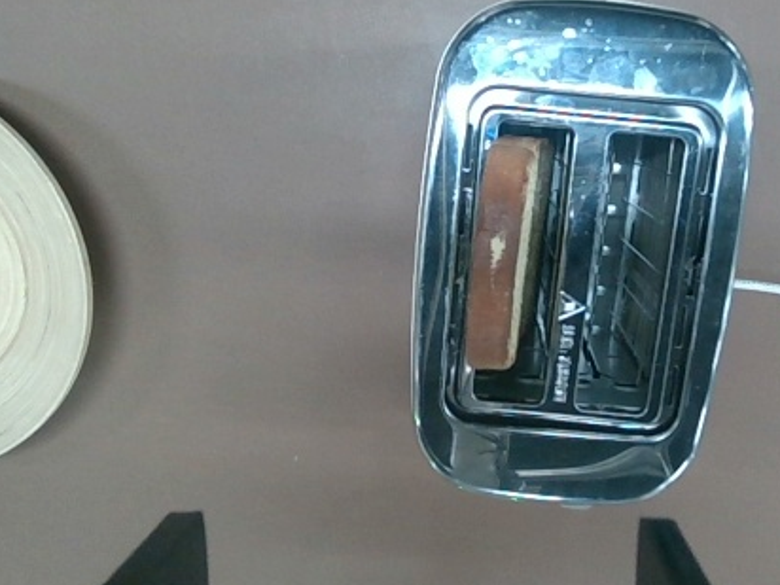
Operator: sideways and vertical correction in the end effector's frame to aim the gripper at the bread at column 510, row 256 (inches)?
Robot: The alignment correction needed for the bread at column 510, row 256 in gripper coordinates is 1.0 inches to the right and 1.9 inches up.
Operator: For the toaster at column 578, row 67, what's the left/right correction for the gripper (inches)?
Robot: For the fingers to line up with the toaster at column 578, row 67, the hand should shift 2.3 inches to the right.
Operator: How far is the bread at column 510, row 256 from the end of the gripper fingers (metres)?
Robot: Distance from the claw tips to the bread at column 510, row 256 is estimated at 0.159 metres.
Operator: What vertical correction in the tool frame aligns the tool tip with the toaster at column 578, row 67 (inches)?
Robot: In the tool frame, the vertical correction needed to align with the toaster at column 578, row 67 is 5.1 inches up.
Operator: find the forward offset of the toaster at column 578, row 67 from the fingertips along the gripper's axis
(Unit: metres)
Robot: Counting only the direction the gripper points, the toaster at column 578, row 67 is ahead of the jaw tips by 0.186 metres.
